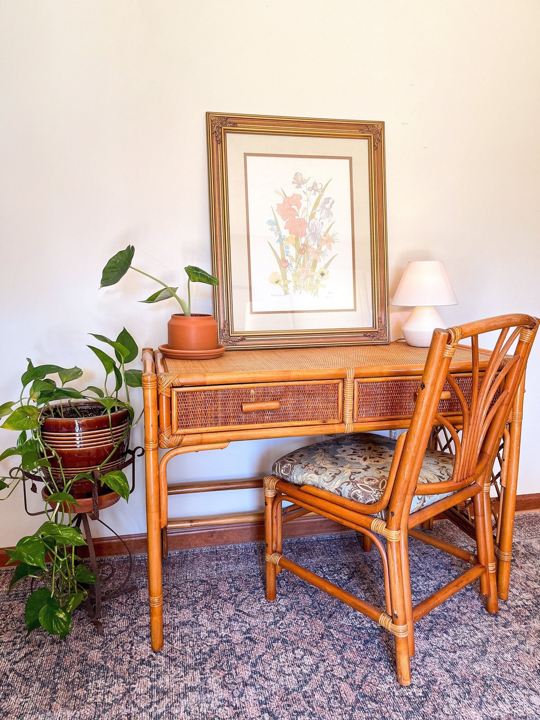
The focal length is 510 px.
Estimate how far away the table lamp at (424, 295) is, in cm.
187.1
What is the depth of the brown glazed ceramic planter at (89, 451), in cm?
153.9
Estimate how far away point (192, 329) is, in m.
1.673
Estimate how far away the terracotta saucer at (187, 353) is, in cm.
167.1
